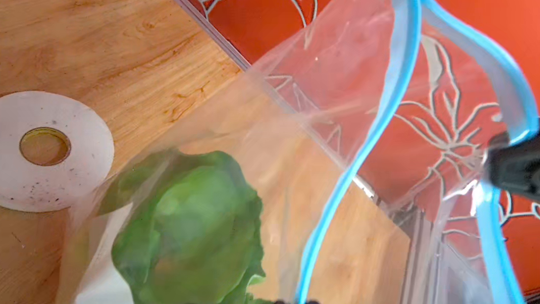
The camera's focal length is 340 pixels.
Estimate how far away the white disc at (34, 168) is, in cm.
34.6
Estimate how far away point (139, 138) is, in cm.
41.5
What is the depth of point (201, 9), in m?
0.689
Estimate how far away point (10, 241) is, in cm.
29.4
